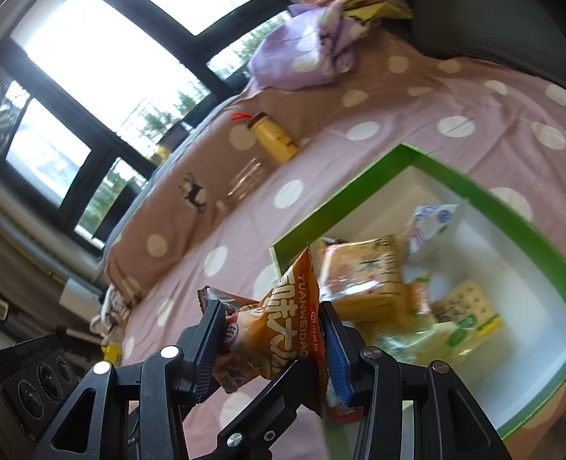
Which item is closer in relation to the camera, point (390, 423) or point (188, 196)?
point (390, 423)

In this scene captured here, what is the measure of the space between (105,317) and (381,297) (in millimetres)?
846

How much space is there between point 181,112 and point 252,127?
0.84 m

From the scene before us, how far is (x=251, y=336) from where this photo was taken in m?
0.10

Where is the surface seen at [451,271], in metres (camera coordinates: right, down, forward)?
(0.164, 0.037, 0.189)

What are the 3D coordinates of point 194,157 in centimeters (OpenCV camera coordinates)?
(-23.5, -19.7, 59.4)

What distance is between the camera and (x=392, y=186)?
265 millimetres

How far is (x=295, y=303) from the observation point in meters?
0.10

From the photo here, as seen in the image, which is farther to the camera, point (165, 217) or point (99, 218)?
point (99, 218)

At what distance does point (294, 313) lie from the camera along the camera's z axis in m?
0.10

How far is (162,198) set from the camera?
0.61 meters

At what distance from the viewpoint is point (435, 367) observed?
0.06m

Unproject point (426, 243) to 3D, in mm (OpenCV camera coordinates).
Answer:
(121, 9, 177)

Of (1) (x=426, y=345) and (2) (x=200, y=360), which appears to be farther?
(1) (x=426, y=345)

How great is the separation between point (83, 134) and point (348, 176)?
129.5 cm

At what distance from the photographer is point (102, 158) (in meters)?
0.97

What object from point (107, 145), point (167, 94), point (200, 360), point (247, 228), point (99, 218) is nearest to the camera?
point (200, 360)

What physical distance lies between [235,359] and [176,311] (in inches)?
17.25

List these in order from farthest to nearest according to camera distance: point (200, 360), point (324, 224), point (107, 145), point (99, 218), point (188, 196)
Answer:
point (99, 218) → point (107, 145) → point (188, 196) → point (324, 224) → point (200, 360)

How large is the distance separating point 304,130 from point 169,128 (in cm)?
94.3

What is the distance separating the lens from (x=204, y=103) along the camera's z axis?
1.11 metres

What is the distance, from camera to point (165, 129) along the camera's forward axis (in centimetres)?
114.0

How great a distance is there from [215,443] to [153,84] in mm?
1436
